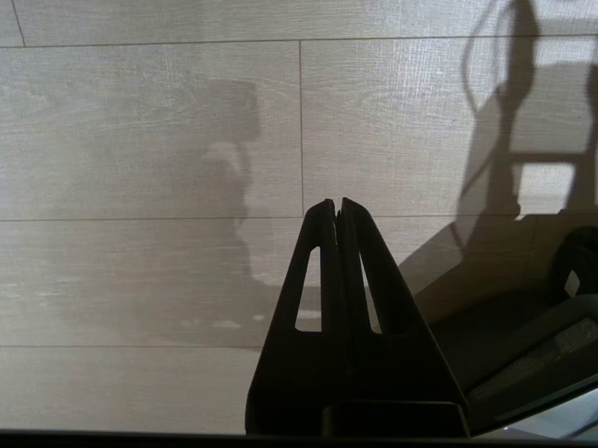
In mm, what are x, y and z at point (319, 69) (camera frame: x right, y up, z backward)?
(21, 159, -418)

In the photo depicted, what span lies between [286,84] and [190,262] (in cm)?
24.4

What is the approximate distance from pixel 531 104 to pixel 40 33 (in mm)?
509

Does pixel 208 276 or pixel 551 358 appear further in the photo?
pixel 208 276

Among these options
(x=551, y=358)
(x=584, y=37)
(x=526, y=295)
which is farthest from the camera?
(x=526, y=295)

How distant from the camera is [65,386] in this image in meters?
0.609

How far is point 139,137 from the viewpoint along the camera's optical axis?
451 mm

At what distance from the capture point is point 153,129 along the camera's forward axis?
447mm

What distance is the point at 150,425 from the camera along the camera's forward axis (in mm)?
633

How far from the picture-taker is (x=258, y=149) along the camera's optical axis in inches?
17.81

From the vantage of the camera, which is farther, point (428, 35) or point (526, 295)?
point (526, 295)

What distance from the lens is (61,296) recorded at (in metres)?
0.541

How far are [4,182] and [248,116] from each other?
0.303m

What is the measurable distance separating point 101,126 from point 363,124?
286 mm

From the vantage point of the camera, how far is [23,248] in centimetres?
51.4

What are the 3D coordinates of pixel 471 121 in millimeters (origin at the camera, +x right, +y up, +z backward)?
(184, 110, -434)

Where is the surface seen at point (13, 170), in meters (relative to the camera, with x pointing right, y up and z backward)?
(-0.332, 0.062, -0.472)

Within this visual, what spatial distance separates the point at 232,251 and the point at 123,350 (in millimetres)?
232

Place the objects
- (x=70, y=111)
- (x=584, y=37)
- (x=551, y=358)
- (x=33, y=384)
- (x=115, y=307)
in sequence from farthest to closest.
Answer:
(x=33, y=384) → (x=115, y=307) → (x=70, y=111) → (x=584, y=37) → (x=551, y=358)

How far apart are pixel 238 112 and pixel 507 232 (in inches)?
13.48

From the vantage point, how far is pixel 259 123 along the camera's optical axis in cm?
44.1

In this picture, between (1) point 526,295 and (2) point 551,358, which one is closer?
(2) point 551,358

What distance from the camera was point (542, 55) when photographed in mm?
405
